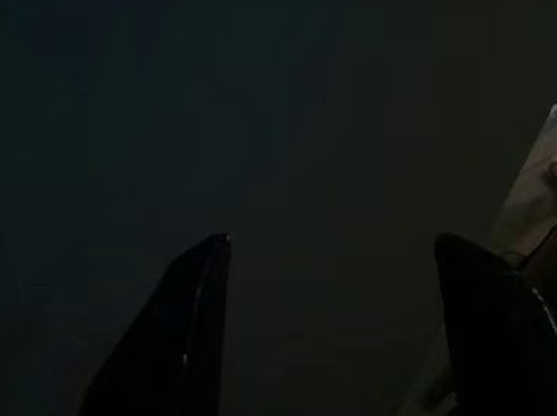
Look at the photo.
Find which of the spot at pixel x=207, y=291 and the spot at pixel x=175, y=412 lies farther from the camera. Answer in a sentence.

I think the spot at pixel x=207, y=291.

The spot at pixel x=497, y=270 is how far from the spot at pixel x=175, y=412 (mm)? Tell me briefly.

approx 51mm

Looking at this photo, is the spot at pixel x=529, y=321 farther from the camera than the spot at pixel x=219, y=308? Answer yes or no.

no

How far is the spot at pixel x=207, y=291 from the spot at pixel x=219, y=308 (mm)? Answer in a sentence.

The distance is about 11mm.

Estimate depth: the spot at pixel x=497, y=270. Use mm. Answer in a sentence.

It's roughly 92mm from the lens.

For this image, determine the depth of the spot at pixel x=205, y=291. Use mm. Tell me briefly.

Approximately 93mm.

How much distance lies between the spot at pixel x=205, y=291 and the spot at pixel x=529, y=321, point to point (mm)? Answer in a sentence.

The distance is about 45mm.

